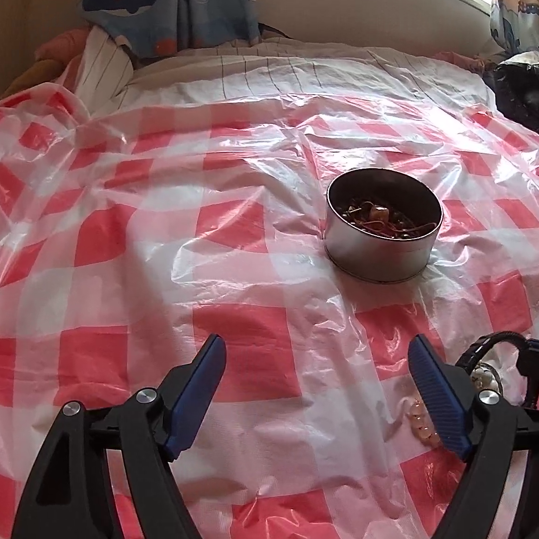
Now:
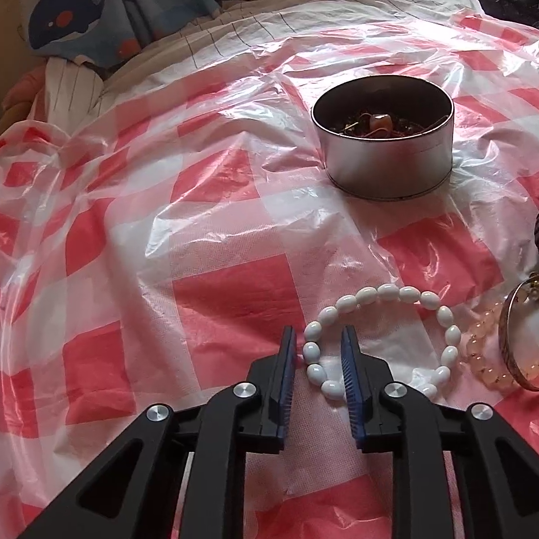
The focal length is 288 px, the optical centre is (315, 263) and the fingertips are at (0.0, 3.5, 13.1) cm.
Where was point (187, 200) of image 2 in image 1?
[209, 239]
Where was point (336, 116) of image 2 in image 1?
[343, 196]
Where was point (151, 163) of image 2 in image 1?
[172, 186]
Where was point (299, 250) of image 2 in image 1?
[295, 308]
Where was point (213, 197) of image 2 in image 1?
[231, 243]
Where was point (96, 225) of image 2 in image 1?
[113, 228]
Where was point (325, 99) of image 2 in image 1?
[338, 183]
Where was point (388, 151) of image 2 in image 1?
[379, 245]
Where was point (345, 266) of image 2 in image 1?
[328, 328]
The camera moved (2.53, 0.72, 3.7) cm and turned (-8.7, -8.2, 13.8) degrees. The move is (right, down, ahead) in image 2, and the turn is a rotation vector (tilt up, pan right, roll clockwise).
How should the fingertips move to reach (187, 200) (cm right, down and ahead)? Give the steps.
Match in image 1: (209, 239)
Lens distortion: too large to triangulate
Depth ≈ 15.7 cm
Right of the camera ≈ -7.7 cm
Down from the camera ≈ -3.8 cm
From the fingertips = (right, down, depth) − fingertips = (-7.7, -3.8, 15.7) − (0.0, 3.5, 13.1) = (-7.7, -7.3, 2.6) cm
Between the fingers? no
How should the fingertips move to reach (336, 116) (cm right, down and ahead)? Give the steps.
Match in image 1: (343, 196)
Lens distortion: large, but it has little effect on this depth
Without the rotation = (343, 196) rotated by (8.7, 8.2, -13.8) degrees = (364, 136)
Disparity in x = 364 − 336 = 28 px
Pixels from centre = 364 − 315 = 49 px
Depth = (focal length × move right − pixels from centre × move ahead) ÷ disparity = (288 × 2.53 − 49 × 3.7) ÷ 28 = (728.64 − 181.3) ÷ 28 = 547.34 ÷ 28 = 19.5 cm
Right of the camera ≈ 1.6 cm
Down from the camera ≈ -11.0 cm
From the fingertips = (right, down, depth) − fingertips = (1.6, -11.0, 19.5) − (0.0, 3.5, 13.1) = (1.6, -14.5, 6.4) cm
Between the fingers? no
